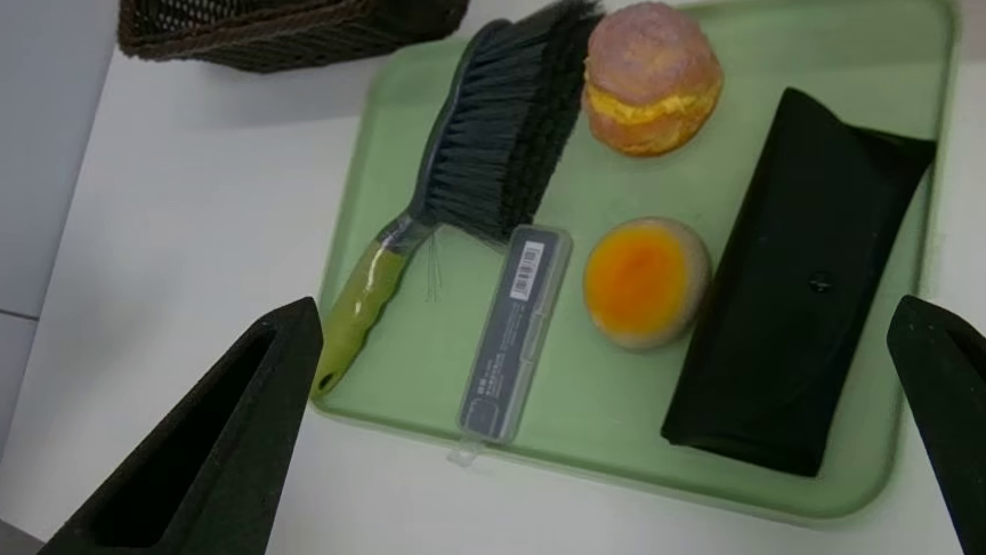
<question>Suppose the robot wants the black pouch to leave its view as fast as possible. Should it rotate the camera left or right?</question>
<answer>left</answer>
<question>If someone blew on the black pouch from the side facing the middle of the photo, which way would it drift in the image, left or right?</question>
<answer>right</answer>
